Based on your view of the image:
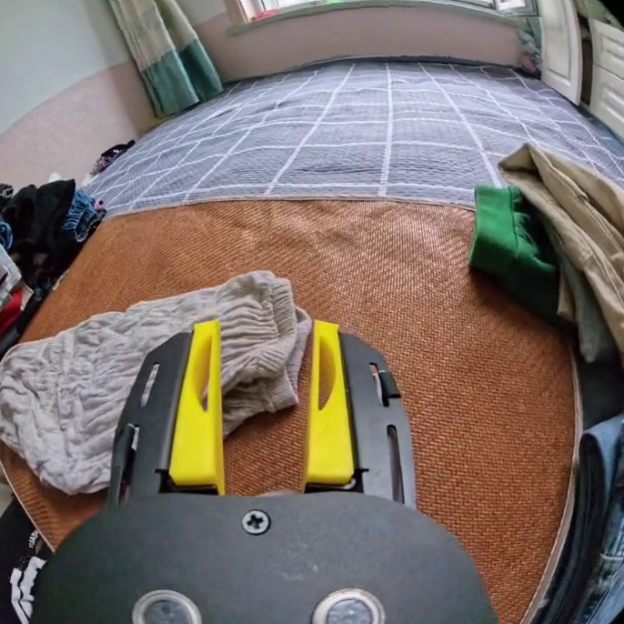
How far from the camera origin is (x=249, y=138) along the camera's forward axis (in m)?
0.577

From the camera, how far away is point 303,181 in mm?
411

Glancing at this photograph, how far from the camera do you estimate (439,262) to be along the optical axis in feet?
0.882

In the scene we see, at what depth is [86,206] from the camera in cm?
45.7

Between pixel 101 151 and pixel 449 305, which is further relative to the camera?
pixel 101 151

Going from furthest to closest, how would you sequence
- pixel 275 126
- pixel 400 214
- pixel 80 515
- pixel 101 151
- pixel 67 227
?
pixel 101 151
pixel 275 126
pixel 67 227
pixel 400 214
pixel 80 515

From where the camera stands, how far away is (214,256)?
0.341 m

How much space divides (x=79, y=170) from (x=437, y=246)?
1.695m

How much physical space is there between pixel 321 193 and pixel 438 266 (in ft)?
0.700

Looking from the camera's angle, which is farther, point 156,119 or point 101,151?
point 156,119

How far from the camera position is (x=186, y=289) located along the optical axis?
12.57 inches

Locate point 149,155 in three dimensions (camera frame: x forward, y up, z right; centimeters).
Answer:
(77.5, 64.1, -61.7)

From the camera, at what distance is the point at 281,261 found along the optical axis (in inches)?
12.42

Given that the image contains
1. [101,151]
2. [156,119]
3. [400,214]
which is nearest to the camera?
[400,214]

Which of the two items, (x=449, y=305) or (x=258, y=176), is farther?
(x=258, y=176)

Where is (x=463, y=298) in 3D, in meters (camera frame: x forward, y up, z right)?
(0.240, 0.015, 0.155)

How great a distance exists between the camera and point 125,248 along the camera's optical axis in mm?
412

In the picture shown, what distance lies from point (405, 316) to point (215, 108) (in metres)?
1.320

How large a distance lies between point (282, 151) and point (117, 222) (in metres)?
0.424

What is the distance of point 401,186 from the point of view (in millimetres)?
357

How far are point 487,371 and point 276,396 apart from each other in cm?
19.1

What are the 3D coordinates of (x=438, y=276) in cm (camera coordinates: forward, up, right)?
(26.0, 3.9, 13.7)

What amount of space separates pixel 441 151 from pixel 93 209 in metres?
0.827
